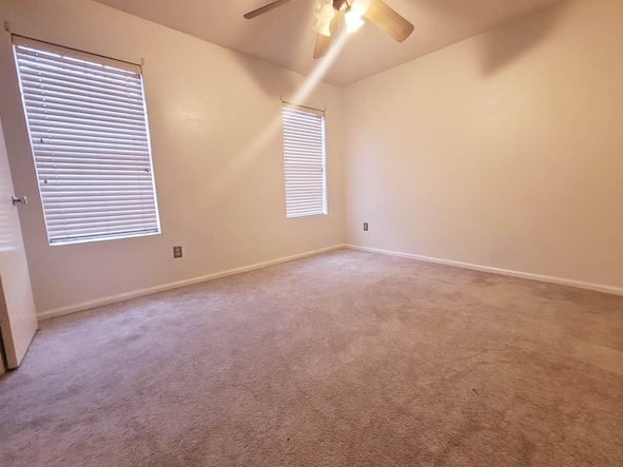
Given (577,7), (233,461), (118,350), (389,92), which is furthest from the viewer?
(389,92)

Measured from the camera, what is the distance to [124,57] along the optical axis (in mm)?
2409

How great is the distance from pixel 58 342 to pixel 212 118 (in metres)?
2.32

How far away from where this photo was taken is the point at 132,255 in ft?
8.37

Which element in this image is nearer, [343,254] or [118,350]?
[118,350]

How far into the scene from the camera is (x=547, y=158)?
246 cm

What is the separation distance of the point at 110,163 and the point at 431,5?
308 centimetres

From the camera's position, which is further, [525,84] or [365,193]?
[365,193]

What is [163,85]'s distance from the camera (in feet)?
8.56

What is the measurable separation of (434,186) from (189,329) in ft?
9.95

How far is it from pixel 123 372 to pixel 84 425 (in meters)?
0.36

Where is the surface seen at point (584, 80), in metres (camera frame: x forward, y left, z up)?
(2.22, -2.32, 1.30)

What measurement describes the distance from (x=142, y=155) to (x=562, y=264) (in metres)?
4.08

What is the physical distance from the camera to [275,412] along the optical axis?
1.16m

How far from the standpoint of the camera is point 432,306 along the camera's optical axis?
214 cm

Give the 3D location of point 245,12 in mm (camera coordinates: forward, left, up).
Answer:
(2379, 569, 1917)

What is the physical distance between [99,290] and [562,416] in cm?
319

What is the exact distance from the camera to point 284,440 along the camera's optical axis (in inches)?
40.4

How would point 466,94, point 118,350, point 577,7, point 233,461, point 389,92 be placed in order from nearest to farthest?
point 233,461 → point 118,350 → point 577,7 → point 466,94 → point 389,92

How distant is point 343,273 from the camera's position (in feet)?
10.1

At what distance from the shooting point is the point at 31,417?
3.93 feet

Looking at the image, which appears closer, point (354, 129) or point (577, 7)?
point (577, 7)

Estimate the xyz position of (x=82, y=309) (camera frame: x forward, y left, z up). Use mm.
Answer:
(2333, 1926, -643)
